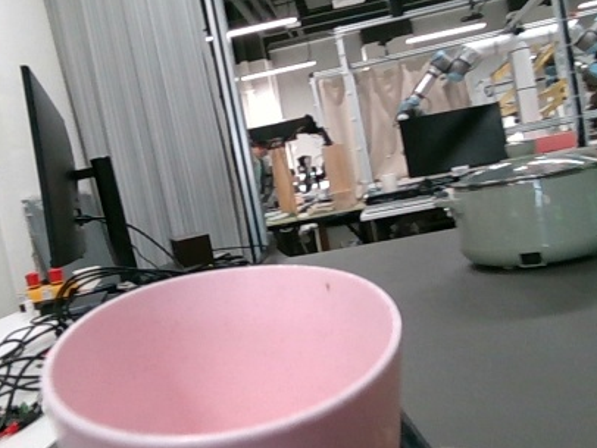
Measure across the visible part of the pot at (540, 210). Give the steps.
Real span ≈ 17.4 cm
Edge pixels: (522, 158), (538, 266)
Span in pixels = √((538 - 522)² + (266 - 158)²) = 109 px
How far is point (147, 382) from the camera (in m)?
0.134
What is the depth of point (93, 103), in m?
2.818
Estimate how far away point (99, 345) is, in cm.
12.4
